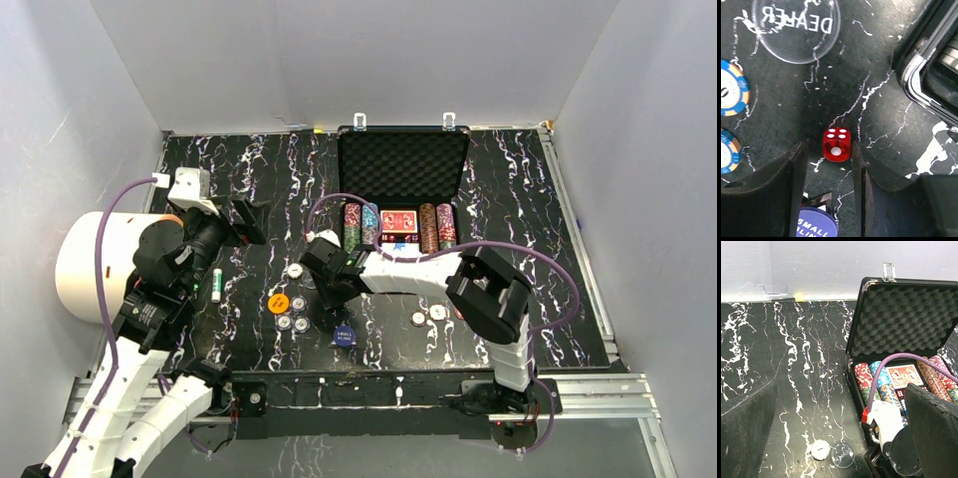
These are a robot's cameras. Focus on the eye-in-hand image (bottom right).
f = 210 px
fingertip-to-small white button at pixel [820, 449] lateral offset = left 0.04 m
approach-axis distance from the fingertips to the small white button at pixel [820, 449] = 0.06 m
